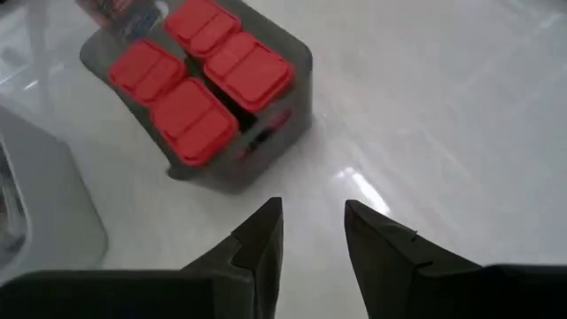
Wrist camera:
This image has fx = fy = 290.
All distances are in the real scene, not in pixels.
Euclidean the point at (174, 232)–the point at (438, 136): 26.4 cm
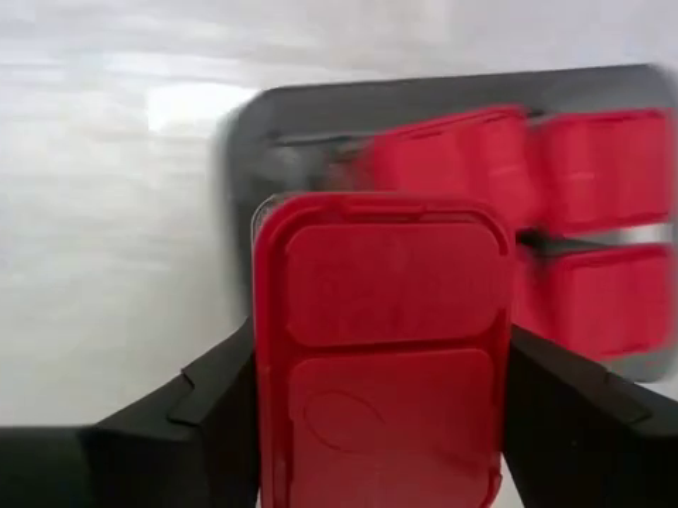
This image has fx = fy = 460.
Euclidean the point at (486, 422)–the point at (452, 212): 3.9 cm
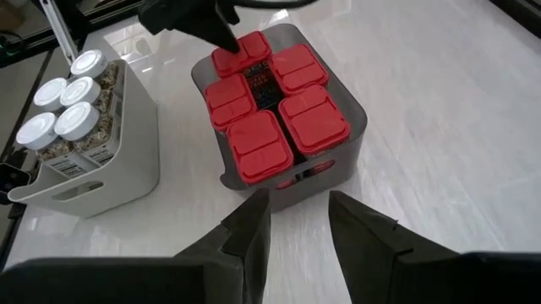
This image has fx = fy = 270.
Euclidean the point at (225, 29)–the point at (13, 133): 50.3 cm
